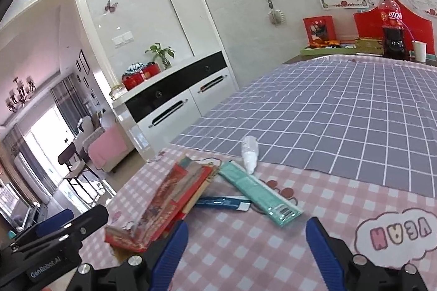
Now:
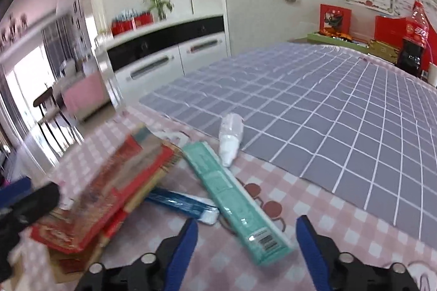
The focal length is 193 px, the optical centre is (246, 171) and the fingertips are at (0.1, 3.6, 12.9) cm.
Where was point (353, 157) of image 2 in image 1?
[344, 145]
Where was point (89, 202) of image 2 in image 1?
[150, 216]
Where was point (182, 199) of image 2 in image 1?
[223, 199]
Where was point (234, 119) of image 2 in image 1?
[250, 139]
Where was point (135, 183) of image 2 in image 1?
[188, 194]
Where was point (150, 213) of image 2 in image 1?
[200, 214]
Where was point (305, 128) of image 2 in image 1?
[305, 135]
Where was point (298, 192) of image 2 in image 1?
[304, 178]
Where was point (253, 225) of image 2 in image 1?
[274, 204]
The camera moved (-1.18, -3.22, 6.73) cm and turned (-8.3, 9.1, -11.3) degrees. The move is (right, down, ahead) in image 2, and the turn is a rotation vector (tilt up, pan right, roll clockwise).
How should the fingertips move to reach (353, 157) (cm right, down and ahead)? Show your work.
In image 1: (344, 145)
Lens distortion: large, but it mostly cancels out here
With the camera's turn undone = (344, 145) rotated by (8.3, -9.1, 11.3) degrees = (316, 135)
Disparity in x = 316 − 353 = -37 px
Pixels from centre = 316 − 246 = 70 px
Depth = (focal length × move right − pixels from centre × move ahead) / disparity = (193 × (-1.18) − 70 × 6.73) / (-37) = (-227.74 − 471.1) / (-37) = -698.84 / (-37) = 18.9 cm
Right of the camera ≈ 11.8 cm
Down from the camera ≈ -1.6 cm
From the fingertips = (right, down, depth) − fingertips = (11.8, -1.6, 18.9) − (0.1, 3.6, 12.9) = (11.7, -5.2, 6.0) cm
Would the fingertips close on that exact spot? no
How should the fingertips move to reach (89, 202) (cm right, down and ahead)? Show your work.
In image 1: (150, 216)
Lens distortion: too large to triangulate
Estimated depth ≈ 14.0 cm
Right of the camera ≈ -15.2 cm
Down from the camera ≈ 3.0 cm
From the fingertips = (right, down, depth) − fingertips = (-15.2, 3.0, 14.0) − (0.1, 3.6, 12.9) = (-15.3, -0.6, 1.1) cm
Would the fingertips close on that exact spot? no
